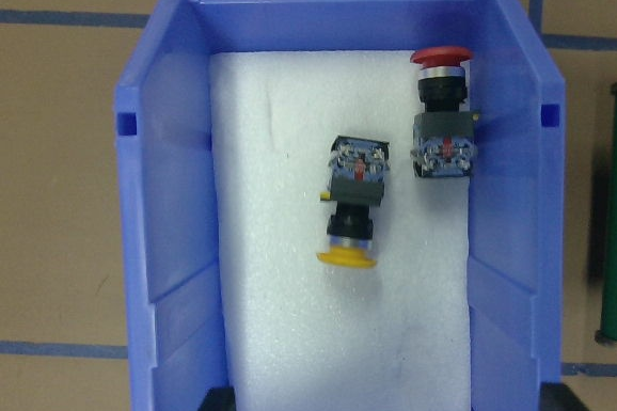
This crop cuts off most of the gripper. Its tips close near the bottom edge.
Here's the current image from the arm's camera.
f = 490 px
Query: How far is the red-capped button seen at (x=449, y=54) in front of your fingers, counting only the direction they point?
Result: Approximately 6.2 inches.
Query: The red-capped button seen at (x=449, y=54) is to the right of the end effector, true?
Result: Yep
